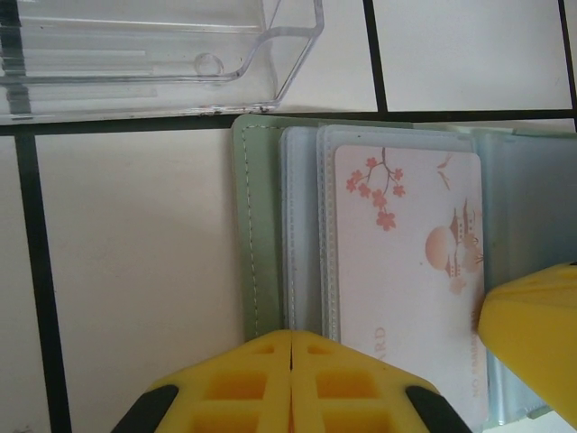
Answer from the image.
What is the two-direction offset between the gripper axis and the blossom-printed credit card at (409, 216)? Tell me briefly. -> Move 1.3 inches to the right and 1.1 inches up.
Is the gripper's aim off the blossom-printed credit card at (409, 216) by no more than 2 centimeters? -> no
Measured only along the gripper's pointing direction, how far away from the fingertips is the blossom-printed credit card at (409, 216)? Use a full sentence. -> Moving straight along its axis, the tool tip reaches the level of the blossom-printed credit card at (409, 216) after 0.9 inches.
